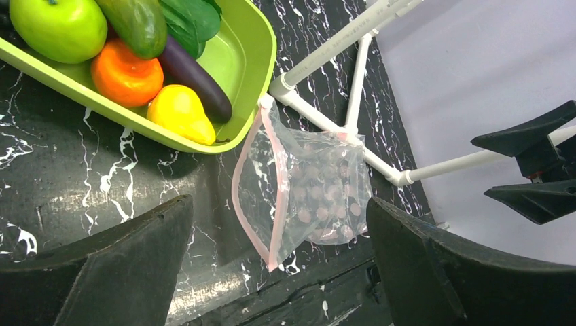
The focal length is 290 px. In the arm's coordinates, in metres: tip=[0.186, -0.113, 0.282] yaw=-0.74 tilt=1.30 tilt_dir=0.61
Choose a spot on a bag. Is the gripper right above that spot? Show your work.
Bag: at (303, 190)
Where the gripper would land: (139, 240)
Error right in the image ≈ 0.227 m
Error up in the image ≈ 0.091 m
Image right, in the arm's axes = (cos(yaw), sin(yaw)) = (cos(-0.74), sin(-0.74)) = (0.738, -0.674)
Image up, in the arm's axes = (-sin(yaw), cos(yaw)) = (0.674, 0.738)
Move = error right · image right + error up · image up = 0.227 · (0.738, -0.674) + 0.091 · (0.674, 0.738) = (0.229, -0.086) m
Goal = tip + move = (0.186, -0.113) + (0.229, -0.086) = (0.415, -0.199) m
Distance to move = √(0.229² + (-0.086)²) = 0.245 m
Lined up (within 0.02 m)? 0.245 ≥ 0.02, so no
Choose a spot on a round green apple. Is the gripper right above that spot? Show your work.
Round green apple: at (60, 26)
Where the gripper would land: (139, 240)
Error right in the image ≈ -0.121 m
Error up in the image ≈ 0.181 m
Image right, in the arm's axes = (cos(yaw), sin(yaw)) = (cos(-0.74), sin(-0.74)) = (0.738, -0.674)
Image up, in the arm's axes = (-sin(yaw), cos(yaw)) = (0.674, 0.738)
Move = error right · image right + error up · image up = -0.121 · (0.738, -0.674) + 0.181 · (0.674, 0.738) = (0.033, 0.215) m
Goal = tip + move = (0.186, -0.113) + (0.033, 0.215) = (0.219, 0.102) m
Distance to move = √(0.033² + 0.215²) = 0.218 m
Lined up (within 0.02 m)? 0.218 ≥ 0.02, so no
